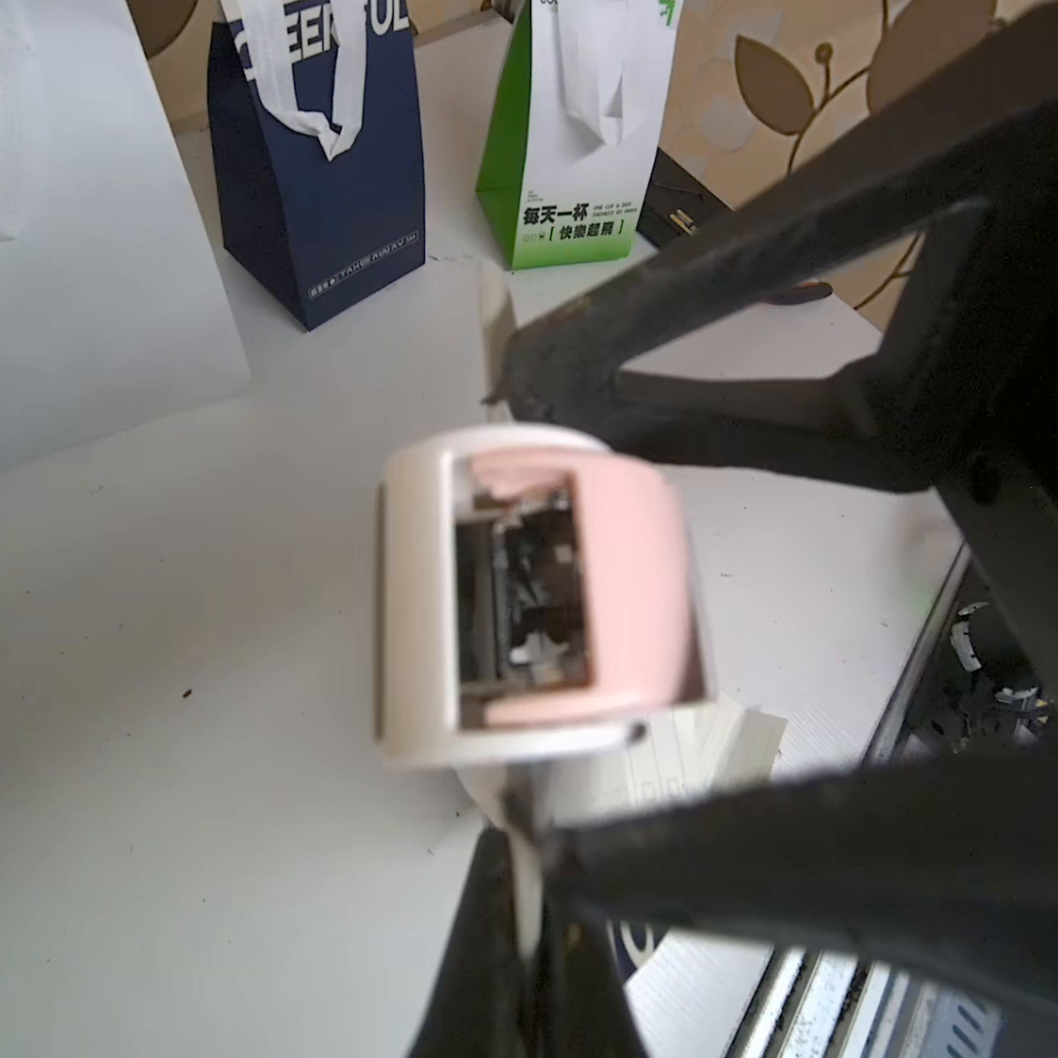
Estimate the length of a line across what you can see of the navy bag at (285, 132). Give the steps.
Real size: about 13.1 cm
Edge pixels: (211, 139), (419, 122)
Apparent size = sqrt((419 - 211)^2 + (139 - 122)^2) = 209 px
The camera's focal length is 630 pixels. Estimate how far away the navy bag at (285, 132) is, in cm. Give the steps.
Depth = focal length * real size / apparent size = 630 * 13.1 / 209 = 39.5 cm
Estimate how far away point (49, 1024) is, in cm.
27.7
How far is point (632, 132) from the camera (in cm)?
47.6
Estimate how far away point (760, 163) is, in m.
0.705
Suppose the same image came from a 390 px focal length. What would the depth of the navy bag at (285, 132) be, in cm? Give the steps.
Depth = focal length * real size / apparent size = 390 * 13.1 / 209 = 24.4 cm
